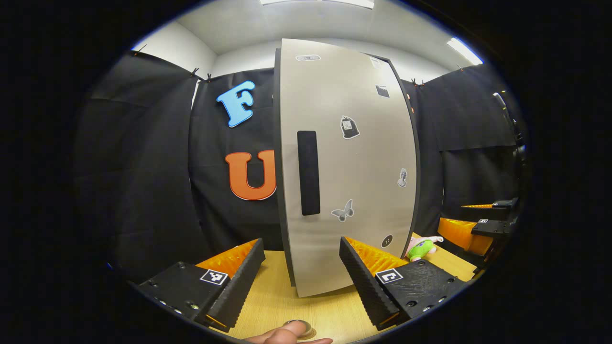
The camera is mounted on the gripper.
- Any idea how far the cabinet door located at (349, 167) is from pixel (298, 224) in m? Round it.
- 0.18 m.
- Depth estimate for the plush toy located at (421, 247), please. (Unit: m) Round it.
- 0.46 m.
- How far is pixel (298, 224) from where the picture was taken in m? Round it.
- 0.33 m.
